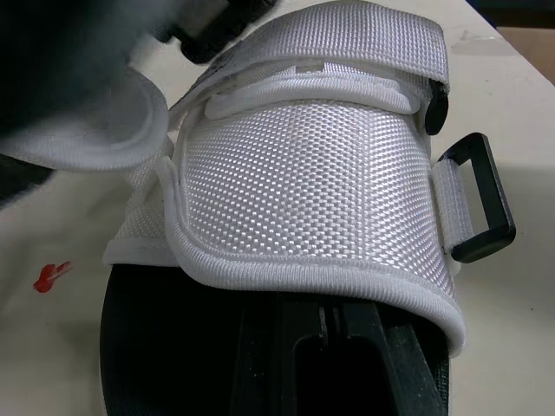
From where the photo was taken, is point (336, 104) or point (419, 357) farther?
point (336, 104)

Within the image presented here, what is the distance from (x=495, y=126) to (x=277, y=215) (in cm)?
17.9

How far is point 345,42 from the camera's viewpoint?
9.6cm

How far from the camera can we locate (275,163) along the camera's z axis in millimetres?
81

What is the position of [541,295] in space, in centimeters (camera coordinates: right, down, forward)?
(8.6, 2.9, 11.2)

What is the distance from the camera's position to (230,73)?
0.106m

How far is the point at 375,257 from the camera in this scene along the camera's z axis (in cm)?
6.7

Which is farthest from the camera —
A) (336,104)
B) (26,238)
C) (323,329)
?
(26,238)

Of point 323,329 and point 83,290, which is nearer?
point 323,329

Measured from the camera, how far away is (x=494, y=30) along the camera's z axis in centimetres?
31.6

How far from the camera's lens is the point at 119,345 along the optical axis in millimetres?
95

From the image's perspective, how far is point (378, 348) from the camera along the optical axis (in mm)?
57

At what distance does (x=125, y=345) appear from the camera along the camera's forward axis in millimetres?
95

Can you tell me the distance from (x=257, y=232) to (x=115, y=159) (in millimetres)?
47

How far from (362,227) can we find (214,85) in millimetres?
70

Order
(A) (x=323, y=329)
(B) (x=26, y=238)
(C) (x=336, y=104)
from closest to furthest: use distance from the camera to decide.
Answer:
(A) (x=323, y=329) → (C) (x=336, y=104) → (B) (x=26, y=238)

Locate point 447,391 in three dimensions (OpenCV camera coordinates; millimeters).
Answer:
(37, 41, 75)

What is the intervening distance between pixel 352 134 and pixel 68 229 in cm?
11.9

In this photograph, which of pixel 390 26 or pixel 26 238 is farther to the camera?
pixel 26 238

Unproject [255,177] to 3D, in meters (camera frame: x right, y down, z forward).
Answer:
(-0.006, -0.008, 0.081)

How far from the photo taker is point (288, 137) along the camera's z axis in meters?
0.086

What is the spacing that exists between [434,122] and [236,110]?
0.063m
